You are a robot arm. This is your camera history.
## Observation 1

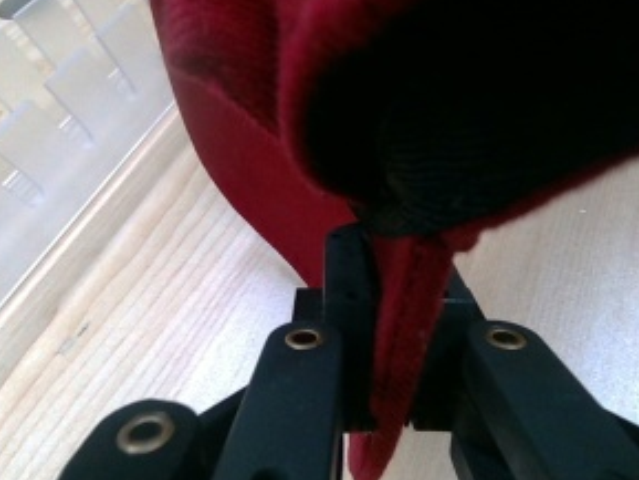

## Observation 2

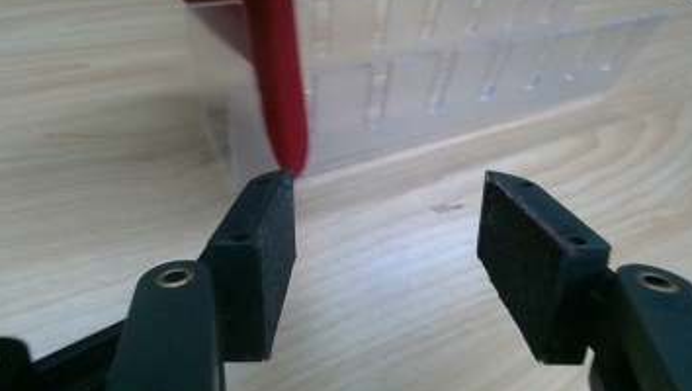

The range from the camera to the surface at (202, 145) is 28.6 centimeters.
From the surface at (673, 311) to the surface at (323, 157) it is 22.0 centimeters.
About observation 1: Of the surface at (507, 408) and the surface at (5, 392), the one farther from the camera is the surface at (5, 392).
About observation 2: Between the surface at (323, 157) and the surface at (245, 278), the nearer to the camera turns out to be the surface at (245, 278).
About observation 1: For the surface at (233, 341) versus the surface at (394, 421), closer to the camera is the surface at (394, 421).
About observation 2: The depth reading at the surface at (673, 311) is 6.0 centimeters.
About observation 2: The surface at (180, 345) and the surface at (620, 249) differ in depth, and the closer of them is the surface at (180, 345).
